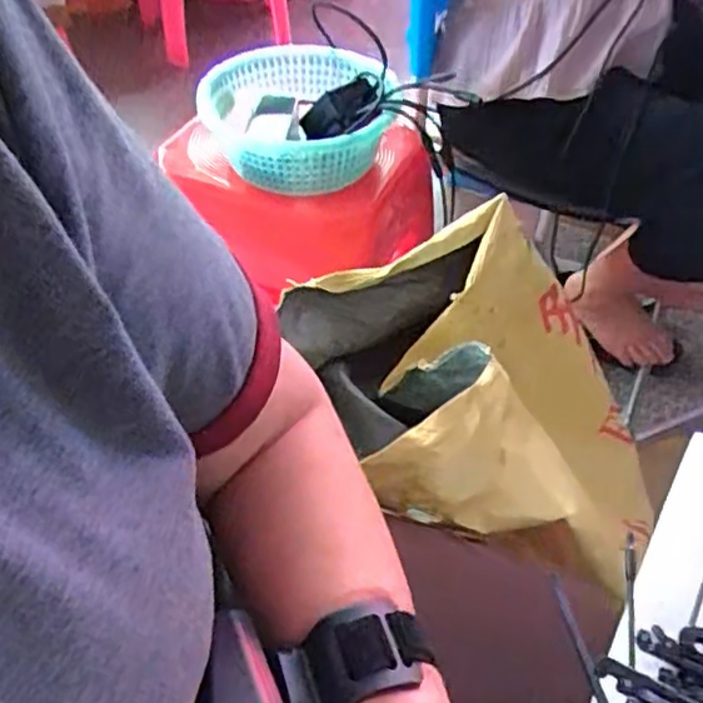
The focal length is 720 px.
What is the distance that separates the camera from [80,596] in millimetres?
198

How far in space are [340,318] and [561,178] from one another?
484 mm

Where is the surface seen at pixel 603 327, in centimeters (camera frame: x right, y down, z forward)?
(44.7, -4.3, 128.2)

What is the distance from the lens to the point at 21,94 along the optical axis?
0.646ft

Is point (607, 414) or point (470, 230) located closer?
point (470, 230)

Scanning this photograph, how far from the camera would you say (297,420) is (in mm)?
350

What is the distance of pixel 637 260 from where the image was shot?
1.132m

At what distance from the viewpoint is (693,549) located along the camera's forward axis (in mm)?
349

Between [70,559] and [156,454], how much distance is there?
0.049 metres

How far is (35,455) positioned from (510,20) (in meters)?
0.962

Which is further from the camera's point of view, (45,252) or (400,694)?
(400,694)

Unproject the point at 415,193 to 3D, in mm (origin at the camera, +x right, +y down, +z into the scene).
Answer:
(91, -223, 1018)

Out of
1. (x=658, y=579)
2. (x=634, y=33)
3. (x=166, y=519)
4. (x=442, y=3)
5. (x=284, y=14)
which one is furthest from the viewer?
(x=284, y=14)

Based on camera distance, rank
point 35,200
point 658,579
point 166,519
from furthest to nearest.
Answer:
1. point 658,579
2. point 166,519
3. point 35,200

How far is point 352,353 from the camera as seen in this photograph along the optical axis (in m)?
0.729

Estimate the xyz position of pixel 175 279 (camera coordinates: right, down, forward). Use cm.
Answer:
(-6.2, -2.6, 25.7)

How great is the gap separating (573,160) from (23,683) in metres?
0.972

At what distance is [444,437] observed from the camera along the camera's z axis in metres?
0.564

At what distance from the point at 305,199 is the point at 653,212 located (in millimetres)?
486

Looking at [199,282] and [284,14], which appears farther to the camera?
[284,14]

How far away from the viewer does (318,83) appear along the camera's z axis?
0.983 meters

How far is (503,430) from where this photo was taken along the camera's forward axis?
1.942ft

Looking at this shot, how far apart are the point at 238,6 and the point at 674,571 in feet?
8.870
